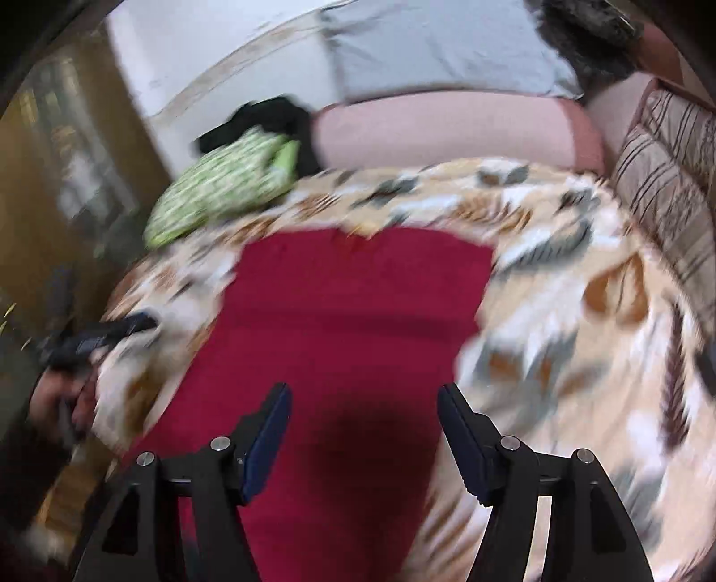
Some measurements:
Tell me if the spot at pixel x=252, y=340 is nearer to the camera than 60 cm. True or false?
True.
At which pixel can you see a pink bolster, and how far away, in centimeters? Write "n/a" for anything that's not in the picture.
x=448, y=130, 48 cm
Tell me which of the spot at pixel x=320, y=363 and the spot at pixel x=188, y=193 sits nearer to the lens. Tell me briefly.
I'd say the spot at pixel x=320, y=363.
